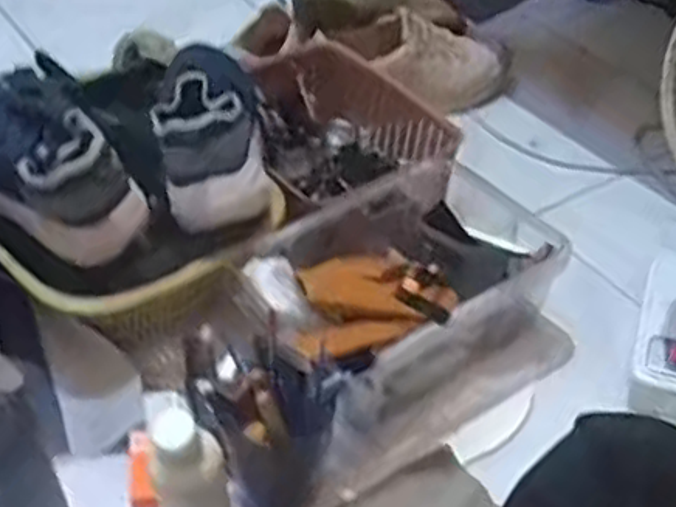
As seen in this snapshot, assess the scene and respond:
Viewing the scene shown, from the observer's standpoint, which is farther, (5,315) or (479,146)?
(479,146)

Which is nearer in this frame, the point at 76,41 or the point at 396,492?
the point at 396,492

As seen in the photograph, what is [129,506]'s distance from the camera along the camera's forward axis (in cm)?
69.4

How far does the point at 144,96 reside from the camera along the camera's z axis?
94.6cm

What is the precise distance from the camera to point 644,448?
0.519m

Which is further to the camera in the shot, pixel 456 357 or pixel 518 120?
pixel 518 120

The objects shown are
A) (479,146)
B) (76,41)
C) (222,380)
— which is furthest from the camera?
(76,41)

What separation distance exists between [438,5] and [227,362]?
0.571 metres

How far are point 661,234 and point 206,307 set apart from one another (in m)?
0.447

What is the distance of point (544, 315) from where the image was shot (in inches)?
32.76

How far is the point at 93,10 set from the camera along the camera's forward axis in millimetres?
1222

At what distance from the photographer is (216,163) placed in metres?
0.740

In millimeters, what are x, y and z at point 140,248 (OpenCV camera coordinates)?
(-175, -4, 828)

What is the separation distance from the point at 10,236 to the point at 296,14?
0.420 meters

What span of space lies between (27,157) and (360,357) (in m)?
0.308

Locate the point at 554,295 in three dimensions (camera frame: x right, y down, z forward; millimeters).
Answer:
(190, 37, 836)

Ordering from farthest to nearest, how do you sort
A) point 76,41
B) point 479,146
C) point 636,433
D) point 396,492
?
point 76,41
point 479,146
point 396,492
point 636,433

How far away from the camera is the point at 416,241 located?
831mm

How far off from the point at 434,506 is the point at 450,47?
21.93 inches

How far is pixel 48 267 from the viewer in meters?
0.766

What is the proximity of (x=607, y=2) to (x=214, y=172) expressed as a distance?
779mm

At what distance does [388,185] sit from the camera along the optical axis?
0.873 metres

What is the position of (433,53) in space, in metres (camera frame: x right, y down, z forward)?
(0.105, -0.221, 1.051)
